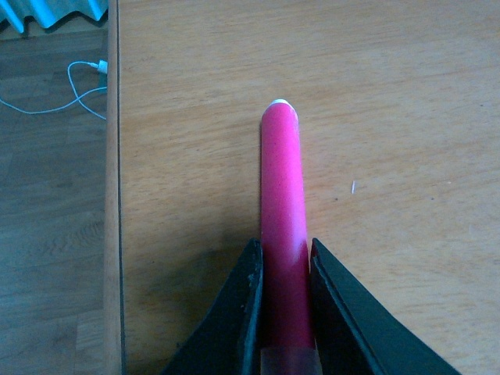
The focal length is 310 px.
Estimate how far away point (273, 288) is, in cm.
9.0
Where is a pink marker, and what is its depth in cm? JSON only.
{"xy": [287, 336], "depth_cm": 8.1}
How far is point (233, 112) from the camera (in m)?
0.154
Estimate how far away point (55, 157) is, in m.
0.800
